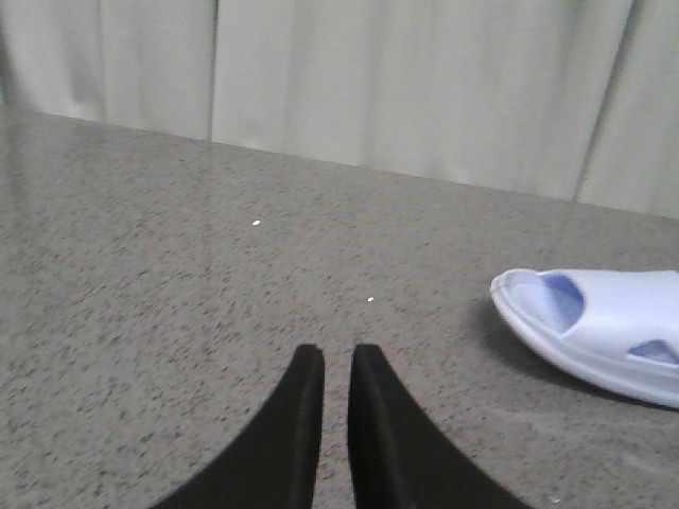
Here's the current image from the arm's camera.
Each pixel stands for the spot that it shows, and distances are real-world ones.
The distance of the point at x=154, y=79 from the point at x=79, y=262 is about 12 inches.
The point at x=154, y=79 lies at roughly 23 inches from the camera.
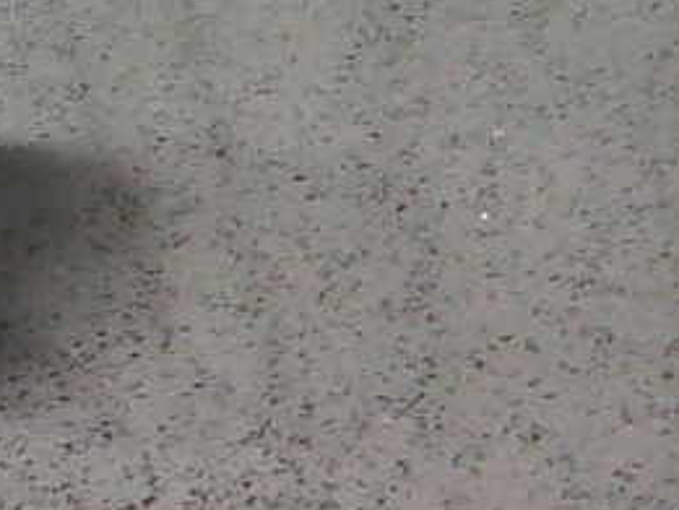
The distance of the point at x=204, y=68 from the point at x=542, y=196 is about 5 inches.
The point at x=542, y=196 lies at roughly 12 inches from the camera.
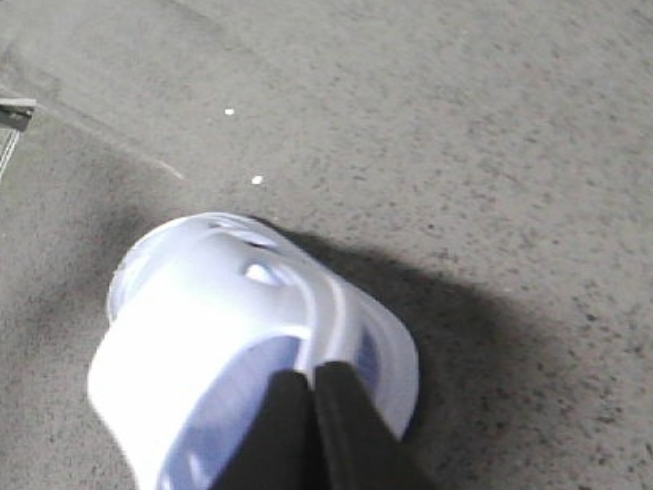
The distance of the point at x=46, y=376 from the point at x=561, y=444 is about 17 inches.
The point at x=525, y=400 lies at roughly 11 inches from the camera.
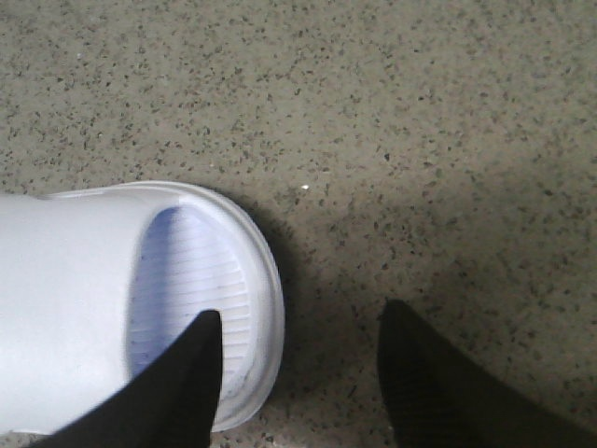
The distance of the point at x=153, y=121 from the point at x=425, y=350 is about 7 inches.
The point at x=546, y=150 lies at roughly 7 inches from the camera.
